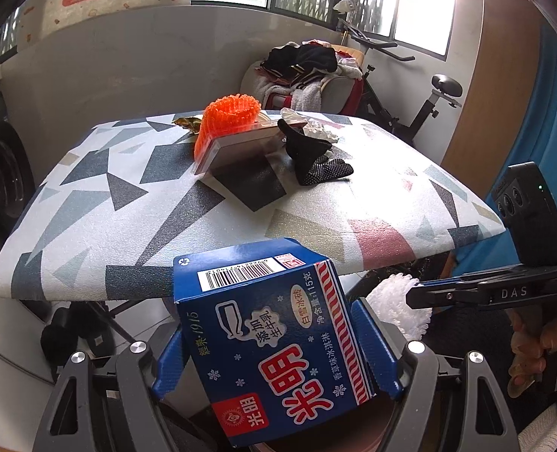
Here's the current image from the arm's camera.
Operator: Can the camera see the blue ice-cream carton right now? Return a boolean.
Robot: True
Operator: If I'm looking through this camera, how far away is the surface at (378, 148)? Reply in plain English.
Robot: Approximately 0.499 meters.
